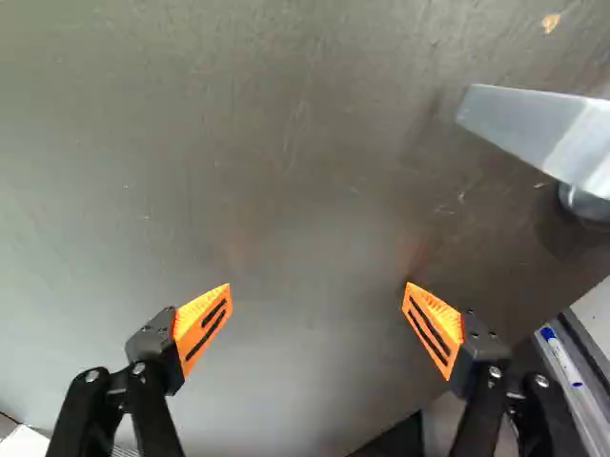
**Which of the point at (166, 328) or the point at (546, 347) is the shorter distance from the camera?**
Should be the point at (166, 328).

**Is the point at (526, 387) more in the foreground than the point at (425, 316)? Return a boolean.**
true

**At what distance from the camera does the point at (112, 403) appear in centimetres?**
That's 10 cm.

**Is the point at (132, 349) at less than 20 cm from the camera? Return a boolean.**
true

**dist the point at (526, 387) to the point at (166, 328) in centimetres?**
Approximately 18 cm.

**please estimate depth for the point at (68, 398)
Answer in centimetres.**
Close to 9 cm.

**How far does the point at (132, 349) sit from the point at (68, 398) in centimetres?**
Roughly 3 cm in a straight line.

